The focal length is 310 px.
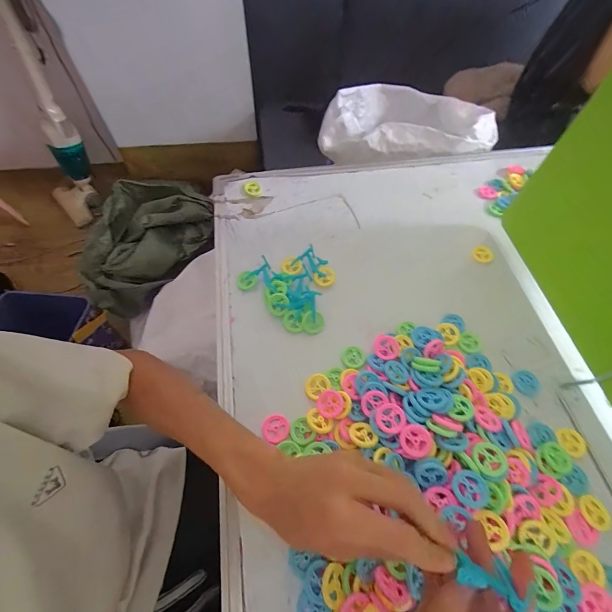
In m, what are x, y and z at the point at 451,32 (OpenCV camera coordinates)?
(0.569, -1.068, 1.184)

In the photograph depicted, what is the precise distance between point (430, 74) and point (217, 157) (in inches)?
39.46

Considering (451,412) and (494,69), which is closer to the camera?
(451,412)

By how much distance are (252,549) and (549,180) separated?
20.89 inches

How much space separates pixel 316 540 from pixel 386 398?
0.166 m

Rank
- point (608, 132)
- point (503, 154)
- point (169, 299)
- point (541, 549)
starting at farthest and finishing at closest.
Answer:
point (169, 299), point (503, 154), point (608, 132), point (541, 549)

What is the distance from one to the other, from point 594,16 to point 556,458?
0.964m

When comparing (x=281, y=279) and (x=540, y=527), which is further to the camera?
(x=281, y=279)

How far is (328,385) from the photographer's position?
36.4 centimetres

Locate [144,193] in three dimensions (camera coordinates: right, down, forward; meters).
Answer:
(-0.530, -0.369, 1.005)

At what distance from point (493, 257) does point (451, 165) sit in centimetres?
22.5

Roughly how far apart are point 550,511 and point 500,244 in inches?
13.62

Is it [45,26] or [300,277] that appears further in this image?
[45,26]

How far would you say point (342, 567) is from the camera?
0.276 meters

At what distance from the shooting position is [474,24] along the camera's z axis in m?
1.147

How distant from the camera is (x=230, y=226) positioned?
1.620 ft

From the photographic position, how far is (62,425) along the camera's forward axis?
0.856 ft

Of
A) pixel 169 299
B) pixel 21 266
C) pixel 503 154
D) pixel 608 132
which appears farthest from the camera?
pixel 21 266

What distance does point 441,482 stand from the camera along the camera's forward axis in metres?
0.298

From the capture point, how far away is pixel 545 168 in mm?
387

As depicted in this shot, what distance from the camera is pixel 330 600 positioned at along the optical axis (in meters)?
0.260

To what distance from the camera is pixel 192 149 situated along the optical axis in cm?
115.3

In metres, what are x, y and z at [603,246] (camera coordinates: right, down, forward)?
(0.372, -0.075, 0.382)
